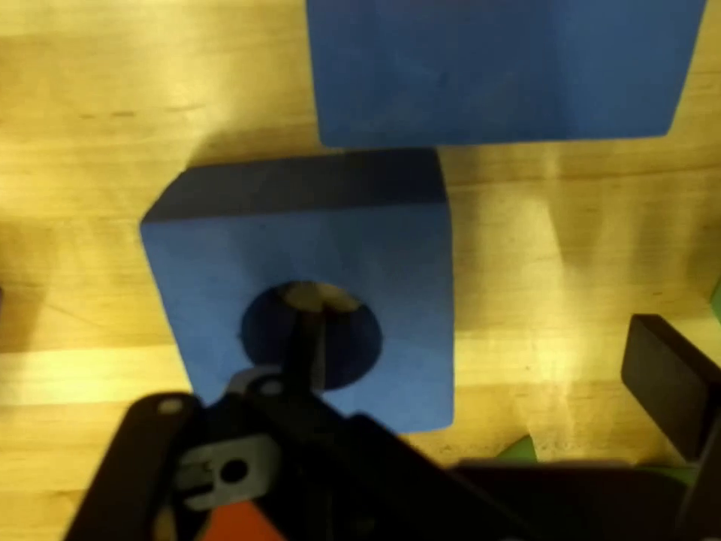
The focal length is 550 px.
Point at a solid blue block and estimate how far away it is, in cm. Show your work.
Pixel: (466, 72)
Opposite edges: (314, 73), (686, 73)
Apparent span = 686 - 314 = 372 px
Physical span ≈ 7.3 cm
Distance from the camera = focal length × physical span / apparent span = 550 × 7.3 / 372 = 10.8 cm
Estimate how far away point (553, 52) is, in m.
0.108
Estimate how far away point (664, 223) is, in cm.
16.8
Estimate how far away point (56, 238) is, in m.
0.174
